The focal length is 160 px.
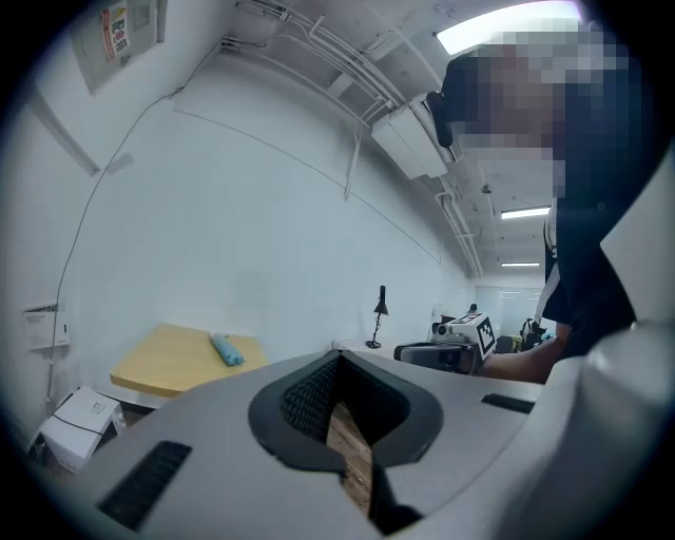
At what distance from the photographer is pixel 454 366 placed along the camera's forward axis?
0.193 m

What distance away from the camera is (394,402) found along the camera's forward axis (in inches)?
2.44

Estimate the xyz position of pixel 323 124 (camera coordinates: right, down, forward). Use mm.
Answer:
(-154, -1484, 1295)

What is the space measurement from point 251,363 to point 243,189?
41.60 inches

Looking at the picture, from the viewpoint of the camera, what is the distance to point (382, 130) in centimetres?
133.4

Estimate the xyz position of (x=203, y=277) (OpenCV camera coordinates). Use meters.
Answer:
(-0.809, 0.049, 0.786)

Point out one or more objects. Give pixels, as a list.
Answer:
- wall notice (116, 32)

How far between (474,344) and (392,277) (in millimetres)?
1728

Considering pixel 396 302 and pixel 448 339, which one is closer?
pixel 448 339

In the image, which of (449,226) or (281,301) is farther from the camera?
(449,226)

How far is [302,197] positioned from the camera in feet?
3.879

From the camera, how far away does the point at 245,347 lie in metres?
0.772

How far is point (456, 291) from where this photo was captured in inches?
146.58

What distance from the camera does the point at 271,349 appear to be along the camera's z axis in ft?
3.331

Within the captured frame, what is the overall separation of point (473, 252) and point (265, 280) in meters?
4.504

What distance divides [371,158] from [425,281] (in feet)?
6.575

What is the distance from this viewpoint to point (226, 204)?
2.823ft

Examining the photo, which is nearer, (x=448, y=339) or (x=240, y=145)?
(x=448, y=339)
